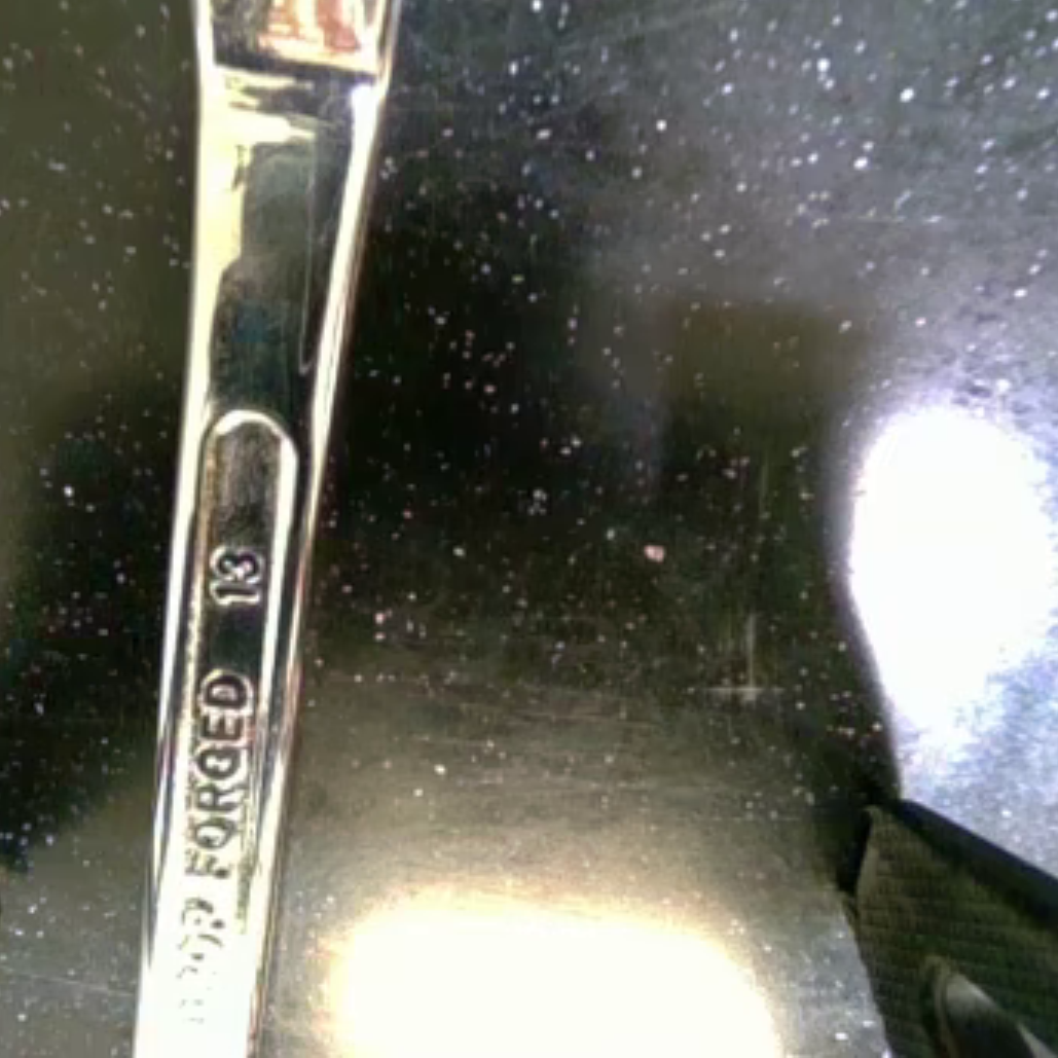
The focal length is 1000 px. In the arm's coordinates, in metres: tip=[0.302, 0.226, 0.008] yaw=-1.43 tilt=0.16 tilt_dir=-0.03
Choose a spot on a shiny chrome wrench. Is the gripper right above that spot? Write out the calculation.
Shiny chrome wrench: at (242, 535)
Where the gripper would land: (385, 868)
Error right in the picture ≈ -0.011 m
Error up in the picture ≈ 0.035 m
Picture right, in the arm's axes = (cos(yaw), sin(yaw)) = (cos(-1.43), sin(-1.43)) = (0.140, -0.990)
Picture up, in the arm's axes = (-sin(yaw), cos(yaw)) = (0.990, 0.140)
Move = error right · picture right + error up · picture up = -0.011 · (0.140, -0.990) + 0.035 · (0.990, 0.140) = (0.033, 0.016) m
Target = tip + move = (0.302, 0.226) + (0.033, 0.016) = (0.335, 0.242) m
Length of the move = √(0.033² + 0.016²) = 0.037 m
Lined up (within 0.02 m)? 0.037 ≥ 0.02, so no
